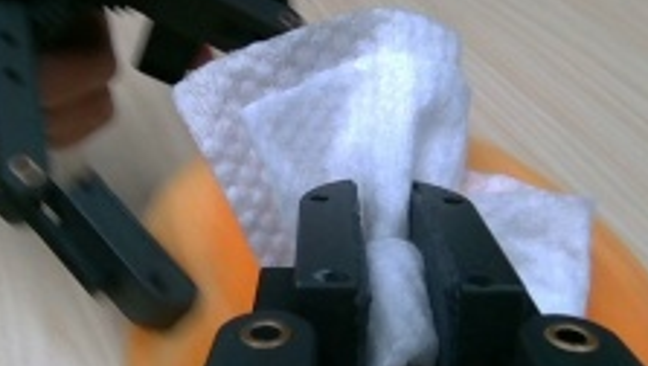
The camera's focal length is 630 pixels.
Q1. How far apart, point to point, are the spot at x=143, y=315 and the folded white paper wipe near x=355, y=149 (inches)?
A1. It's about 2.0 inches.

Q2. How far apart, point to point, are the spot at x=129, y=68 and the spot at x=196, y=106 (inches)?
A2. It's about 9.0 inches.

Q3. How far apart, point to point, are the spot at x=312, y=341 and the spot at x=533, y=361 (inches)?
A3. It's about 0.9 inches.

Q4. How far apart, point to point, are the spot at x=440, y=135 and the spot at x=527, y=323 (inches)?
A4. It's about 2.5 inches.

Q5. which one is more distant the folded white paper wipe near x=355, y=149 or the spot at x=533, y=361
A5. Looks like the folded white paper wipe near x=355, y=149.

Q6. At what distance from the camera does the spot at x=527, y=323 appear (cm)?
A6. That's 7.0 centimetres.

